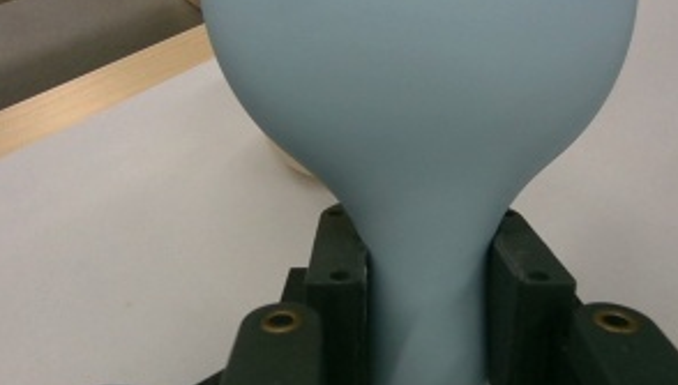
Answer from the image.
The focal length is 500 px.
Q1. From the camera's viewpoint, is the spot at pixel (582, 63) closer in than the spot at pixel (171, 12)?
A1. yes

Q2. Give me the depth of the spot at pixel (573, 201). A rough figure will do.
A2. 0.25 metres

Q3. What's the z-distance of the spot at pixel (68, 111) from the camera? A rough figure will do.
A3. 0.40 metres

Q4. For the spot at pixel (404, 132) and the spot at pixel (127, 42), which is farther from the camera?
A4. the spot at pixel (127, 42)

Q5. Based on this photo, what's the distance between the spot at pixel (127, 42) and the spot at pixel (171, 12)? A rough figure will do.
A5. 0.21 metres

